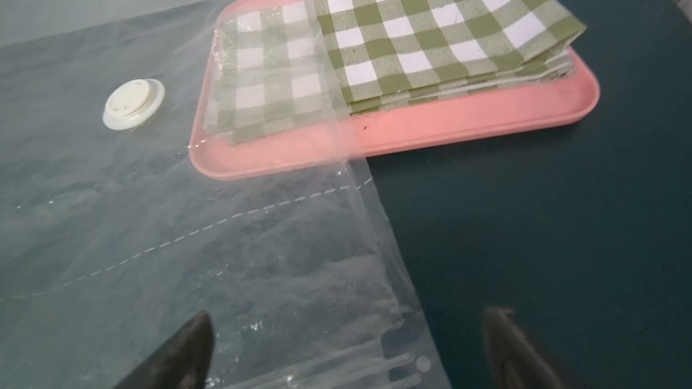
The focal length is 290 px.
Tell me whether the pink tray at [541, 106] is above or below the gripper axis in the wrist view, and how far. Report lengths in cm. 2.5 cm up.
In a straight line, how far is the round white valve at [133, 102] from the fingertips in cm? Approx. 28.4 cm.
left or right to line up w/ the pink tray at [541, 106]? Right.
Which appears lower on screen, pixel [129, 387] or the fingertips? Pixel [129, 387].
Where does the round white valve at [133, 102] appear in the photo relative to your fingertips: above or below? Above.
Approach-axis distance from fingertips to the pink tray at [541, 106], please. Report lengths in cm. Approx. 16.6 cm.
